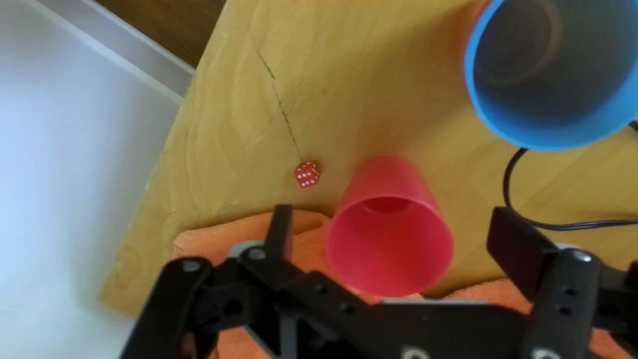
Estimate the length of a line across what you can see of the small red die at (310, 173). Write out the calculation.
Real span ≈ 1.9 cm
Endpoints: (296, 177), (318, 171)
Apparent span = √((318 − 296)² + (177 − 171)²) = 23 px
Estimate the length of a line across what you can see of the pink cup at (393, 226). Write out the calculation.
Real span ≈ 7.3 cm
Endpoints: (328, 260), (435, 205)
Apparent span = √((435 − 328)² + (260 − 205)²) = 120 px
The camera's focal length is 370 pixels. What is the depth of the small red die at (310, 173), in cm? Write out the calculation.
Depth = focal length × real span / apparent span = 370 × 1.9 / 23 = 30.6 cm
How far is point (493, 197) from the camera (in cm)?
28.8
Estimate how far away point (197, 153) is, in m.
0.309
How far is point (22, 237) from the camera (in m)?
0.477
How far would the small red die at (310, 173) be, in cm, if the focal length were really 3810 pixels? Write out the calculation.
Depth = focal length × real span / apparent span = 3810 × 1.9 / 23 = 314.7 cm
